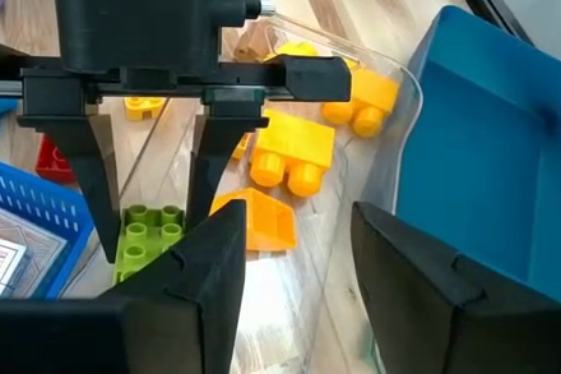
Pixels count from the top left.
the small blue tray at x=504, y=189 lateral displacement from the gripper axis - 9 in to the right
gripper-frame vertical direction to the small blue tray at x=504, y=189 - down
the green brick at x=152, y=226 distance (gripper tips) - 5 in
